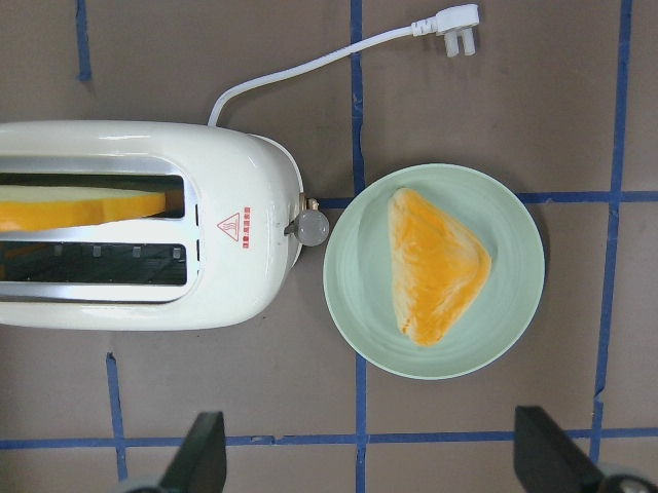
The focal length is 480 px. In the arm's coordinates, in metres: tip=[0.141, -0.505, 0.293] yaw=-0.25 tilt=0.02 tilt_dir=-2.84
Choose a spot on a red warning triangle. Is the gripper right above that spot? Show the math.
Red warning triangle: pixel (229, 225)
Where the gripper would land: (349, 277)
Gap right in the picture ≈ -0.075 m
Gap up in the picture ≈ 0.059 m
Picture right, in the arm's axes = (cos(yaw), sin(yaw)) = (cos(-0.25), sin(-0.25)) = (0.969, -0.247)
Picture up, in the arm's axes = (-sin(yaw), cos(yaw)) = (0.247, 0.969)
Move = gap right × picture right + gap up × picture up = -0.075 × (0.969, -0.247) + 0.059 × (0.247, 0.969) = (-0.058, 0.076) m
Goal = tip + move = (0.141, -0.505) + (-0.058, 0.076) = (0.083, -0.429) m
Distance to move = √((-0.058)² + 0.076²) = 0.096 m
Lined up (within 0.02 m)? 0.096 ≥ 0.02, so no
